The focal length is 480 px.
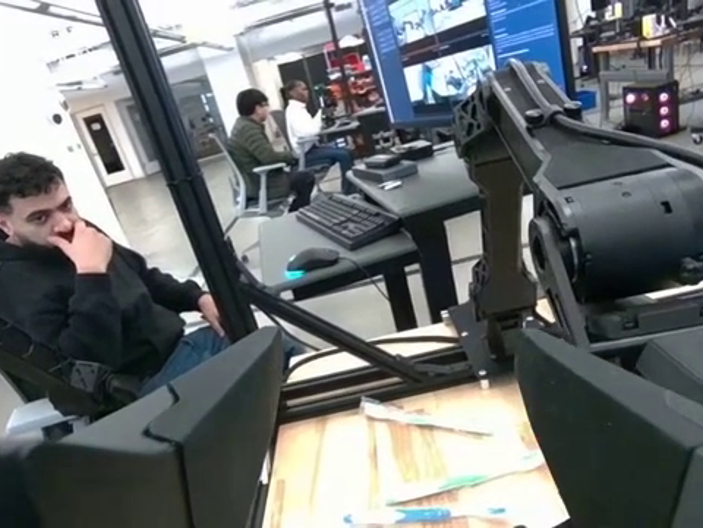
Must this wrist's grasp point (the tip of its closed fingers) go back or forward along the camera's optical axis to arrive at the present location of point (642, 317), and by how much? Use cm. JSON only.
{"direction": "forward", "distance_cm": 8.9}

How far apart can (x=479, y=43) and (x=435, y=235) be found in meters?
0.42

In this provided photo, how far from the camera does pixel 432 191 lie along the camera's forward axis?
113.7 cm

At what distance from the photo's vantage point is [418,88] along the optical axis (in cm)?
126.2

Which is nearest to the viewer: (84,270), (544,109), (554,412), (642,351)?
(554,412)

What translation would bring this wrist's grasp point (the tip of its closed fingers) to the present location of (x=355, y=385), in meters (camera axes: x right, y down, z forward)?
(-0.006, 0.167, 0.625)

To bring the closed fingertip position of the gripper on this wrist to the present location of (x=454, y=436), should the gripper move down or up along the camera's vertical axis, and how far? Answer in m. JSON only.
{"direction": "down", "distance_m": 0.200}

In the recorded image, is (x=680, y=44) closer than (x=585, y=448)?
No

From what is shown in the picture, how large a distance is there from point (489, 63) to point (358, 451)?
815 millimetres

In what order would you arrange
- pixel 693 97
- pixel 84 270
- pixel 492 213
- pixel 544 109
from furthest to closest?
pixel 693 97, pixel 84 270, pixel 492 213, pixel 544 109

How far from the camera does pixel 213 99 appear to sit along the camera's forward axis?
199.80 inches

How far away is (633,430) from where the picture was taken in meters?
0.07

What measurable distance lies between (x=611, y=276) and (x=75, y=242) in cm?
125.5

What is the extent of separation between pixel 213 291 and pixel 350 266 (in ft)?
1.51

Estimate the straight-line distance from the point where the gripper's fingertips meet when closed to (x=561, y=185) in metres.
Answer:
0.16

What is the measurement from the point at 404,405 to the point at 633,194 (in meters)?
0.52

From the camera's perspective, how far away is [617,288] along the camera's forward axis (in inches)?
8.34

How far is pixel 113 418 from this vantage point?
64 millimetres

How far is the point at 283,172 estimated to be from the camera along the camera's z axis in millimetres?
3629

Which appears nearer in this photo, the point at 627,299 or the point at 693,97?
the point at 627,299

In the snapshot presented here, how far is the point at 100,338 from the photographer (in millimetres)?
1155

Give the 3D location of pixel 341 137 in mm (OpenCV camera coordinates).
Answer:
(-79, -1070, 4030)

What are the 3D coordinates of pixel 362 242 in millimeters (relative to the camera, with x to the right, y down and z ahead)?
(26, -50, 1120)

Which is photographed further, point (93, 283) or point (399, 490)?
point (93, 283)

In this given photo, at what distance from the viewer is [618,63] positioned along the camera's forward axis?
505.1cm

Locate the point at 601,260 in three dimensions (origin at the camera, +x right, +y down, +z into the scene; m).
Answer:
(0.109, -0.002, 0.207)

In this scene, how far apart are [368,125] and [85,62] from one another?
113.98 inches
